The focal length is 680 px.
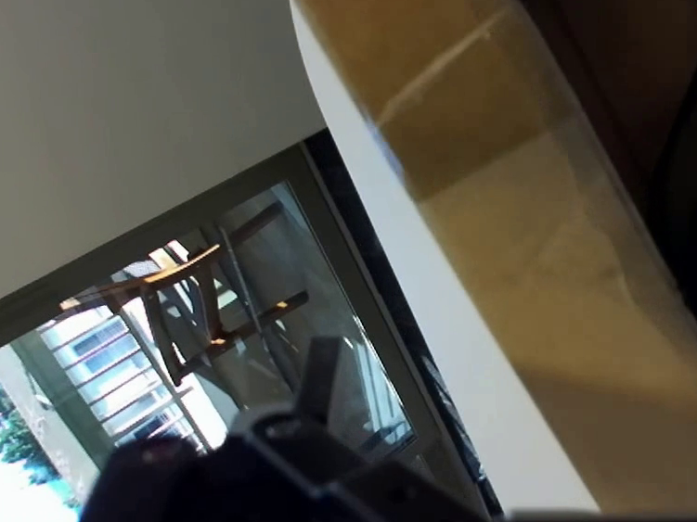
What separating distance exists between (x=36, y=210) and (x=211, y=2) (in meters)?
0.580

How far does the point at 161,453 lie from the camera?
0.353 feet

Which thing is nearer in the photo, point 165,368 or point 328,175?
point 328,175

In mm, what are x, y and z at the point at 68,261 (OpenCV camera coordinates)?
(-557, 1, 1405)

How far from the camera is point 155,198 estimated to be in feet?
4.949

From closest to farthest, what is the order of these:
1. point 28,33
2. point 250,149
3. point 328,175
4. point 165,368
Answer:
1. point 28,33
2. point 250,149
3. point 328,175
4. point 165,368

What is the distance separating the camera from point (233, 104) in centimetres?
159.1

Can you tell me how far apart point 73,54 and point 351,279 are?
142.1 centimetres

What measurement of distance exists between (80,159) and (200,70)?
32.9cm

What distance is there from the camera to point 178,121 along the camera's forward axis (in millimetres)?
1523

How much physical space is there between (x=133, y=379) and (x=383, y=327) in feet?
6.037

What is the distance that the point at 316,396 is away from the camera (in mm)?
129

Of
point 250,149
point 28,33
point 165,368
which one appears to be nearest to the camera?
point 28,33

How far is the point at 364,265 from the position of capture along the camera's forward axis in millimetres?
2575

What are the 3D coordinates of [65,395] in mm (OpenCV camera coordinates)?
(-1505, 723, 3732)

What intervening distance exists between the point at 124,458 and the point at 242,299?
3.946 metres

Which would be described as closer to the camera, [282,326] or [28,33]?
[28,33]

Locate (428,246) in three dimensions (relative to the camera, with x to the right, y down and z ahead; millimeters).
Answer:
(50, -9, 420)

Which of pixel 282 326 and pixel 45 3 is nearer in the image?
pixel 45 3

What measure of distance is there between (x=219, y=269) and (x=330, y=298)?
838 millimetres

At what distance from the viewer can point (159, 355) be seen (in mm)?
3723

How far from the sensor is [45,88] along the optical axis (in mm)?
1363

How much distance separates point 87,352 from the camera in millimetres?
3785
